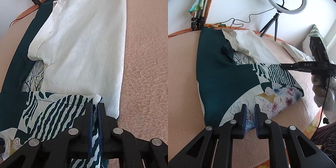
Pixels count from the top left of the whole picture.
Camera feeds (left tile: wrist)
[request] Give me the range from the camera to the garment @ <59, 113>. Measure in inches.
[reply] 6
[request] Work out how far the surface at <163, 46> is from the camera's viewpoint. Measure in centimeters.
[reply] 13
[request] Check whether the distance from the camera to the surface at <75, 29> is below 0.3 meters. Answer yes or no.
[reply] Yes.
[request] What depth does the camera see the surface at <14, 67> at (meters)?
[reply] 0.25
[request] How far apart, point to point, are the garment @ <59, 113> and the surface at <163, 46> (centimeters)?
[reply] 15
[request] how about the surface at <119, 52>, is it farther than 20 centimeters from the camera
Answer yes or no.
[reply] No.
